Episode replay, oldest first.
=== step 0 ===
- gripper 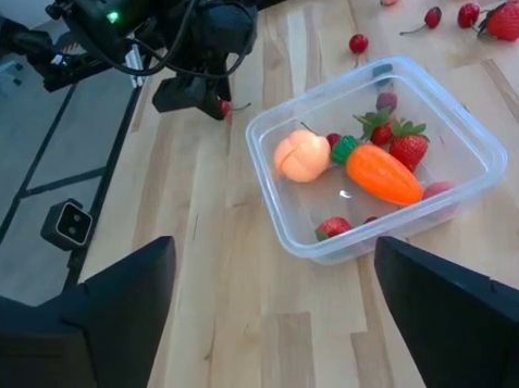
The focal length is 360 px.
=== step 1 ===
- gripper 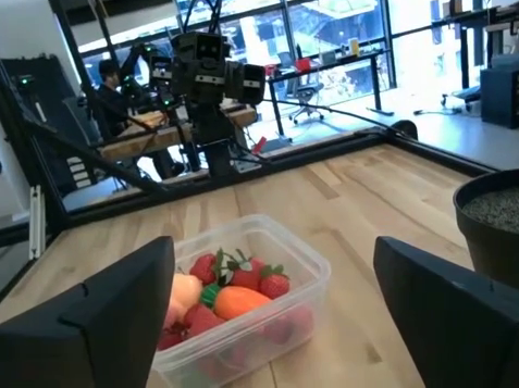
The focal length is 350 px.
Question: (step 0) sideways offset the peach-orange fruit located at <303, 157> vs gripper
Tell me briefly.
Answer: Roughly 3.7 cm right.

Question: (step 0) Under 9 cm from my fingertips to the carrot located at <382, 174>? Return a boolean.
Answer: False

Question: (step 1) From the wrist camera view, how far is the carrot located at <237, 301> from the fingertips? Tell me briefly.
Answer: About 23.3 cm straight-line.

